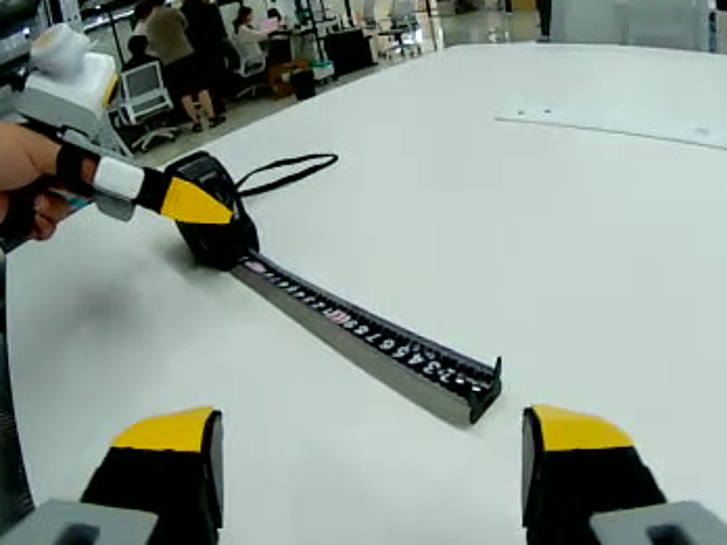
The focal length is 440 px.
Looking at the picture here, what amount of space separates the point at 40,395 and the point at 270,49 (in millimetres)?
4970

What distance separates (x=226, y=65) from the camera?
4.12 m

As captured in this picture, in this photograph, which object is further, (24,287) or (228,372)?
(24,287)

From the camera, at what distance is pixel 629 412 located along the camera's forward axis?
0.535 feet

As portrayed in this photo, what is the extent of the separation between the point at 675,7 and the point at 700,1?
0.07 meters

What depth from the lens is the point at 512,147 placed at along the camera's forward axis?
42.4cm

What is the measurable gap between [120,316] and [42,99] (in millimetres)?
175

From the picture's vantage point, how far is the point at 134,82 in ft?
11.87

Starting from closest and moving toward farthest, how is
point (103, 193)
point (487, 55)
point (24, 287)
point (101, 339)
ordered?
point (103, 193), point (101, 339), point (24, 287), point (487, 55)

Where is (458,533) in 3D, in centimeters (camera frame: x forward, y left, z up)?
(14.4, -3.4, -10.0)

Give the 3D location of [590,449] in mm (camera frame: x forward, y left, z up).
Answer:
(82, -48, -40)

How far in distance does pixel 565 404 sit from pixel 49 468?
27.6 cm

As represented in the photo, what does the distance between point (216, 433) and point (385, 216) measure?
27.7 cm

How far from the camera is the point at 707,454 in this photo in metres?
0.13

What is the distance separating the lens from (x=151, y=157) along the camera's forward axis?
371.6cm

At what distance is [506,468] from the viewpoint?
162mm

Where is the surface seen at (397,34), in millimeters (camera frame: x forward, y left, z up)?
(4739, -409, 2841)

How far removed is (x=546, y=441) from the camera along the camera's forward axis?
0.287ft

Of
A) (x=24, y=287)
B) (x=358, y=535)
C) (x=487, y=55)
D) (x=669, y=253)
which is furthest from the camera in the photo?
(x=487, y=55)

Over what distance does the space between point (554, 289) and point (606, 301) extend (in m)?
0.03

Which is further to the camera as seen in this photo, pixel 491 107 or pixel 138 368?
pixel 491 107

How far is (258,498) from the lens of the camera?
0.567ft

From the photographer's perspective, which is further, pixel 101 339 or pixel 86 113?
pixel 101 339
